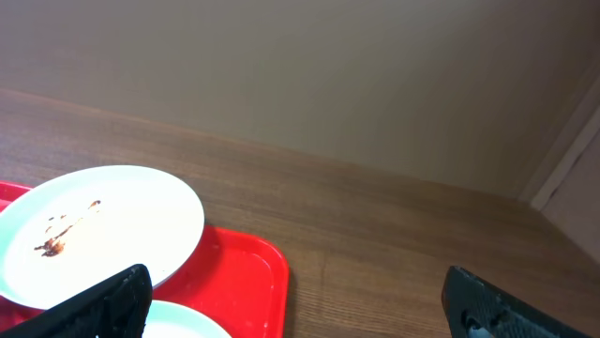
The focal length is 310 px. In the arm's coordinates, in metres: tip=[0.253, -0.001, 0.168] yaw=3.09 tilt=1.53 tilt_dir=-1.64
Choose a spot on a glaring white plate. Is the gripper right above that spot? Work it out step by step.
Glaring white plate: pixel (141, 226)
Where the gripper would land: below the image
Error right in the image ≈ -0.137 m
Error up in the image ≈ 0.194 m
Image right, in the arm's axes = (cos(yaw), sin(yaw)) = (cos(3.09), sin(3.09)) = (-0.999, 0.052)
Image up, in the arm's axes = (-sin(yaw), cos(yaw)) = (-0.052, -0.999)
Move = error right × image right + error up × image up = -0.137 × (-0.999, 0.052) + 0.194 × (-0.052, -0.999) = (0.127, -0.201) m
Target = tip + move = (0.253, -0.001) + (0.127, -0.201) = (0.380, -0.202) m
Length of the move = √(0.127² + (-0.201)²) = 0.238 m
Lined up (within 0.02 m)? 0.238 ≥ 0.02, so no
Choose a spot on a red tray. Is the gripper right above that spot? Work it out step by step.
Red tray: pixel (228, 283)
Where the gripper would land: below the image
Error right in the image ≈ -0.032 m
Error up in the image ≈ 0.151 m
Image right, in the arm's axes = (cos(yaw), sin(yaw)) = (cos(3.09), sin(3.09)) = (-0.999, 0.052)
Image up, in the arm's axes = (-sin(yaw), cos(yaw)) = (-0.052, -0.999)
Move = error right × image right + error up × image up = -0.032 × (-0.999, 0.052) + 0.151 × (-0.052, -0.999) = (0.024, -0.153) m
Target = tip + move = (0.253, -0.001) + (0.024, -0.153) = (0.277, -0.154) m
Length of the move = √(0.024² + (-0.153)²) = 0.155 m
Lined up (within 0.02 m)? 0.155 ≥ 0.02, so no
